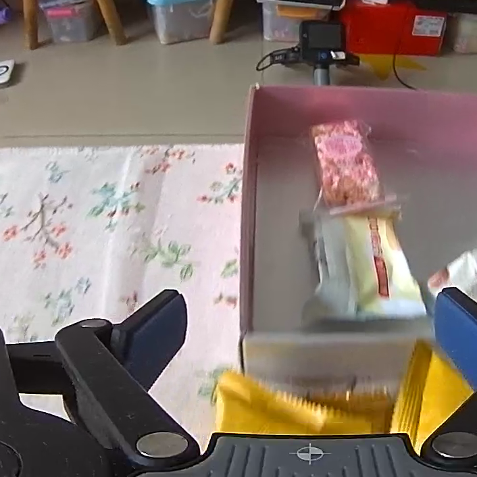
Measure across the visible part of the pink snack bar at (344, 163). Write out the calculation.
Actual span ≈ 3.5 cm
Opposite edges: (318, 168), (373, 159)
Apparent span = √((373 - 318)² + (168 - 159)²) = 56 px
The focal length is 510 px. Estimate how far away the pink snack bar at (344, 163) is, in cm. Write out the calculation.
Depth = focal length · actual span / apparent span = 510 · 3.5 / 56 = 31.9 cm
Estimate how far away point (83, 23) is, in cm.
101.1
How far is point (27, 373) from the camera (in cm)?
8.2
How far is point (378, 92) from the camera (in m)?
0.35
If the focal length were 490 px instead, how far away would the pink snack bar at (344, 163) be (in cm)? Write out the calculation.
Depth = focal length · actual span / apparent span = 490 · 3.5 / 56 = 30.6 cm
